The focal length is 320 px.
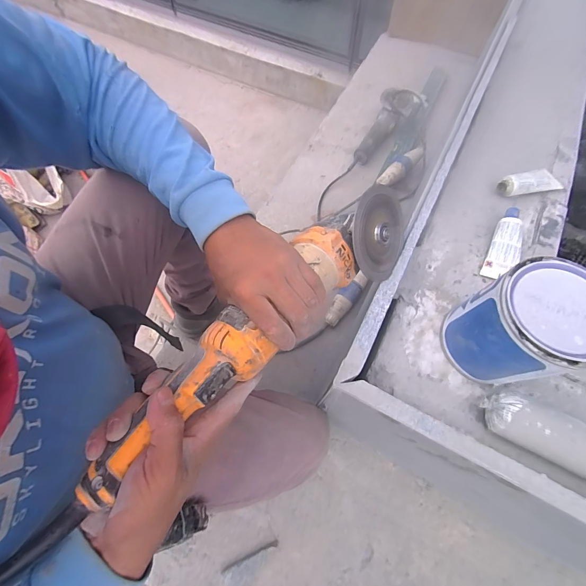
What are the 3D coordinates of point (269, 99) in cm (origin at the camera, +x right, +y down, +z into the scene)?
(-16.2, -132.5, 217.0)

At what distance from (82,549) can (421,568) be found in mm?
674

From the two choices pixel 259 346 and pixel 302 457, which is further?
pixel 302 457

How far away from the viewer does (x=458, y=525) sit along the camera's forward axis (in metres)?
0.649

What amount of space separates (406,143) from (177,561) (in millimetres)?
1271

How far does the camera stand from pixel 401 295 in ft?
1.362

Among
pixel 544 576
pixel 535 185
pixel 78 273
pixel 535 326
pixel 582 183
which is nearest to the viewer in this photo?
pixel 535 326

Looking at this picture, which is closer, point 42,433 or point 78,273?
point 42,433

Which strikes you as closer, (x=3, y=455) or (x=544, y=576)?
(x=3, y=455)

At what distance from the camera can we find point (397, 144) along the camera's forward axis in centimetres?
105.8

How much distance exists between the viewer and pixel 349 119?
1191 mm

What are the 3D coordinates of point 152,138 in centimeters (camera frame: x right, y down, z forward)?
(-13.7, -15.0, 30.7)

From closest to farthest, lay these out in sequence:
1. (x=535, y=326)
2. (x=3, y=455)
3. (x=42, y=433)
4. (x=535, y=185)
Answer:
(x=3, y=455) → (x=42, y=433) → (x=535, y=326) → (x=535, y=185)

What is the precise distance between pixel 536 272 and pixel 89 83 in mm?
451

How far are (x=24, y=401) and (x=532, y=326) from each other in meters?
0.399

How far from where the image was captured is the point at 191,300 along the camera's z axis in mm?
650

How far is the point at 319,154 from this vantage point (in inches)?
42.44

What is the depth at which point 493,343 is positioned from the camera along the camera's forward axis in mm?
295

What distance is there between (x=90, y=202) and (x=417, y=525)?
0.817m

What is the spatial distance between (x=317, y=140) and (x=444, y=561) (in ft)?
3.861

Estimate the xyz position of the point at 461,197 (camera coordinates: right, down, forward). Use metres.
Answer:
(0.261, -0.147, 0.490)

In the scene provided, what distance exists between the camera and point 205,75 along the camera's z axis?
2301 mm

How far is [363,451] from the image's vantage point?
27.43 inches
